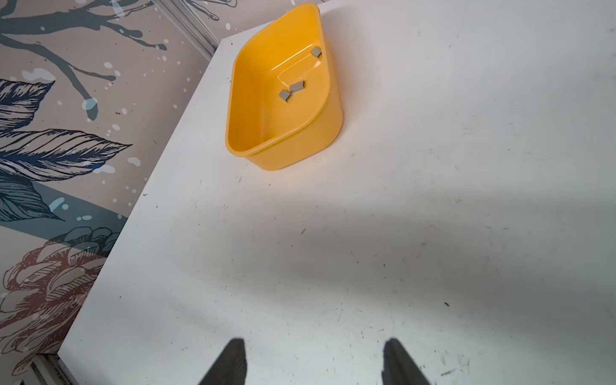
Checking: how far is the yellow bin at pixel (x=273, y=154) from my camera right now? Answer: Around 14.3 inches.
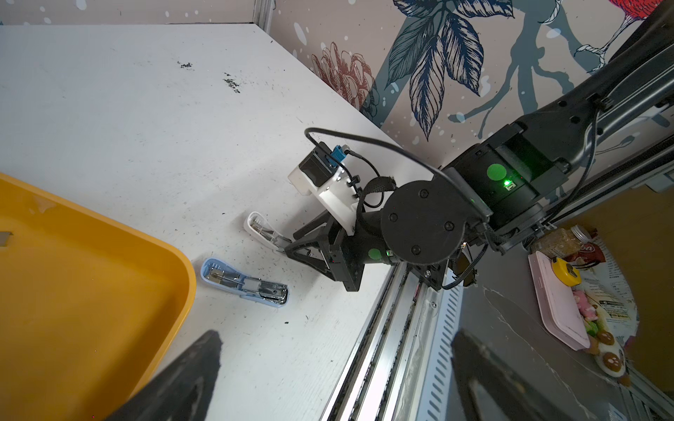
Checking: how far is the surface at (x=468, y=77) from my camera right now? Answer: Around 22.6 inches.
